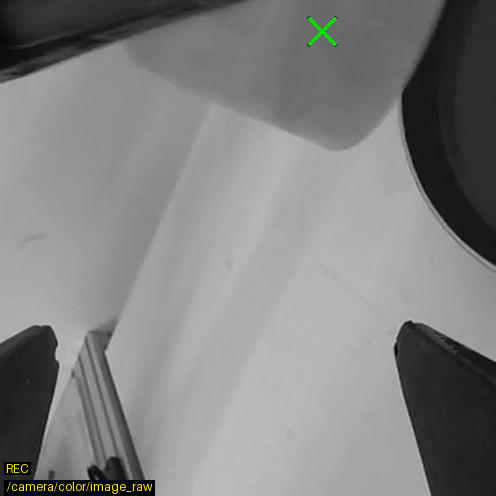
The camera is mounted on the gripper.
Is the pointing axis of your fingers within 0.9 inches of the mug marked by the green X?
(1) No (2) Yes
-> (1) No
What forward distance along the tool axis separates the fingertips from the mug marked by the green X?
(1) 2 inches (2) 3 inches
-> (2) 3 inches
